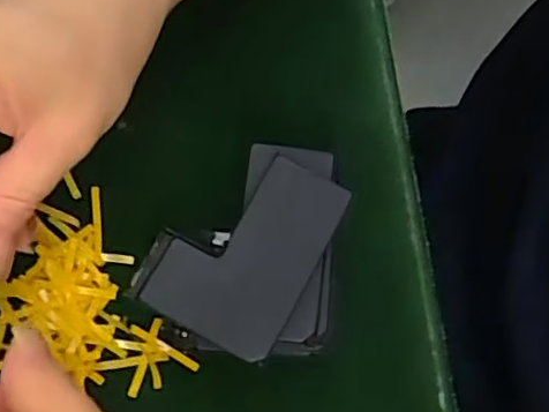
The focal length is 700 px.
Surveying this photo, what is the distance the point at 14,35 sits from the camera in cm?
20.4

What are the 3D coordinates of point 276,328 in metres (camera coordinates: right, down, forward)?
(0.001, 0.046, 0.261)

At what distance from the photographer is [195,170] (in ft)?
1.01

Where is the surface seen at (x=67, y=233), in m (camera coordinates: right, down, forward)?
(-0.088, 0.012, 0.293)

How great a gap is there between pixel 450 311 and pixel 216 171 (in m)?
0.14

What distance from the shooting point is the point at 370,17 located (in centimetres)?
32.8

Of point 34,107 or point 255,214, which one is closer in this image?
point 34,107

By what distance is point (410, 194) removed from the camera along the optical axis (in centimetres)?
30.6

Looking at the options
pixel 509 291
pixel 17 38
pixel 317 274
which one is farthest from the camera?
pixel 509 291

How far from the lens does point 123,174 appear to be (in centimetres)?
30.2

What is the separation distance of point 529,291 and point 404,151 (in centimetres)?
8.3

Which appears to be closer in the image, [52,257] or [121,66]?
[121,66]

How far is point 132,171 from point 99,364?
8.3 centimetres

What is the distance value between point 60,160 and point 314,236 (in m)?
0.10

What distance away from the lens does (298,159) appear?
0.28 m

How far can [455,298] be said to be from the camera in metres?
0.36

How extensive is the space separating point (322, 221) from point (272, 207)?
20mm

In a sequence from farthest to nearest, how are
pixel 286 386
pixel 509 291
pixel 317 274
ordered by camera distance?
pixel 509 291
pixel 286 386
pixel 317 274

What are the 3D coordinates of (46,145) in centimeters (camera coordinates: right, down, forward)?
(-7.4, -1.9, 22.3)

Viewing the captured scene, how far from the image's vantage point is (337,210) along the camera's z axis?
0.887ft

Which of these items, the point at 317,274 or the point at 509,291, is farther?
the point at 509,291

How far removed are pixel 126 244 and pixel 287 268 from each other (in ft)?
0.25

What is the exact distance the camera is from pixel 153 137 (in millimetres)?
303
